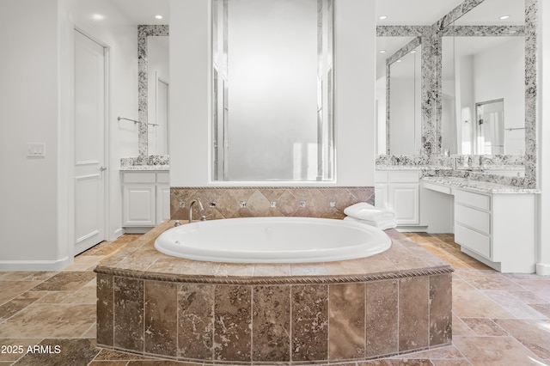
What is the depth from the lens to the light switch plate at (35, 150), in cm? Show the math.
Opposite edges: (26, 150), (45, 150)
True span parallel to the image plane ~ 15.3 cm
Span in pixels = 45 - 26 = 19 px
Focal length ~ 380 px
Distance from the camera = focal length * true span / span in pixels = 380 * 15.3 / 19 = 306.0 cm
